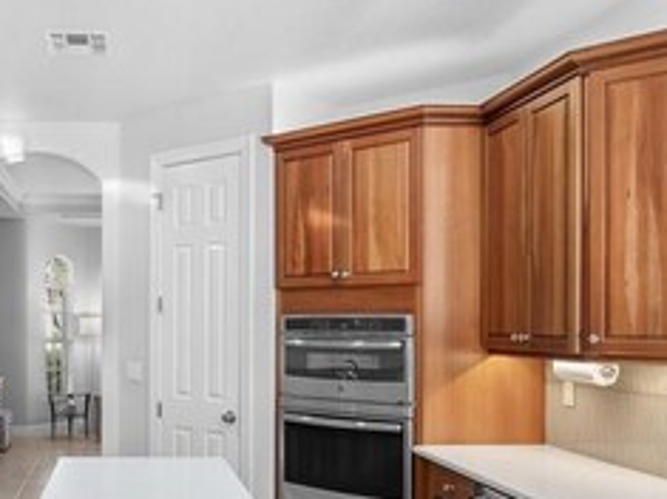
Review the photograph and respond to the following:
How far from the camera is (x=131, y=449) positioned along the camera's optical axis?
14.8 ft

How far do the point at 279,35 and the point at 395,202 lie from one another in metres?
0.99

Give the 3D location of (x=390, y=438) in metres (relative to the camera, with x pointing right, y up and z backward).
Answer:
(0.25, -0.94, -3.64)

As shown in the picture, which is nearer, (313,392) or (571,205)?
(571,205)

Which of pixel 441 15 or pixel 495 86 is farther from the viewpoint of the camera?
pixel 495 86

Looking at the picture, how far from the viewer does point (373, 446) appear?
145 inches

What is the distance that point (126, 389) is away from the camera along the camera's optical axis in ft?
14.9

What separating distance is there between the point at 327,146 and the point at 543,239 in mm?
1191

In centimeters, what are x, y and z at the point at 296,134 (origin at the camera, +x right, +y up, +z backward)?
(-24, 60, -403)

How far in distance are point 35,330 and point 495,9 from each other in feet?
23.2

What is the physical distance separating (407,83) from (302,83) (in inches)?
23.0

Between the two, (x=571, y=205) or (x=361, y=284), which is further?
(x=361, y=284)

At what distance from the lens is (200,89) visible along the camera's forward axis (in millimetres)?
4314

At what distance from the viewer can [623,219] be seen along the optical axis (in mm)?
3064

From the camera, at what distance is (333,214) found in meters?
3.92

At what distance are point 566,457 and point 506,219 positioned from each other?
1110mm

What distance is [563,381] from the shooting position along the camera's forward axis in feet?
12.3

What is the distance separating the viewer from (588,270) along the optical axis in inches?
122

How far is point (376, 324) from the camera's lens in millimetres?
3728

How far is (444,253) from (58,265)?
22.0 feet

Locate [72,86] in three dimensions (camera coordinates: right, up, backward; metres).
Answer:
(-1.51, 0.95, -4.04)
